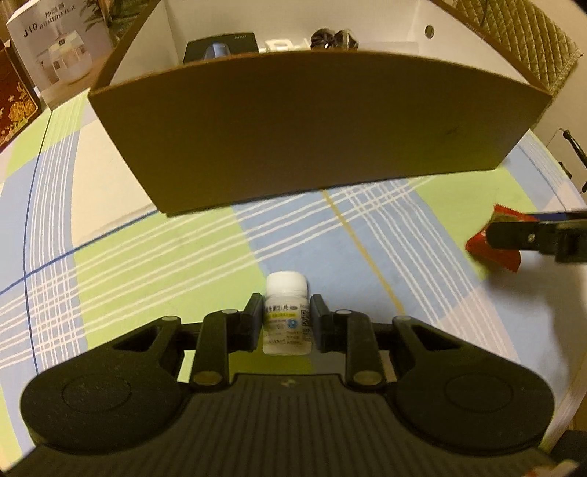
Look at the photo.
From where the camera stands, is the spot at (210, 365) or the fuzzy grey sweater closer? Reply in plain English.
I can't tell, because I don't see any fuzzy grey sweater.
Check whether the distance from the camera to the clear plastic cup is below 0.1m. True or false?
This image doesn't seem to have a clear plastic cup in it.
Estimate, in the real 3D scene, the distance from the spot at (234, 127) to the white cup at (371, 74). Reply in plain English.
I can't tell, because I don't see any white cup.
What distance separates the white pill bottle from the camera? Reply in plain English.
Roughly 0.138m from the viewpoint.
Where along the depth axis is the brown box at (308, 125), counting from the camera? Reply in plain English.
The depth is 0.146m.
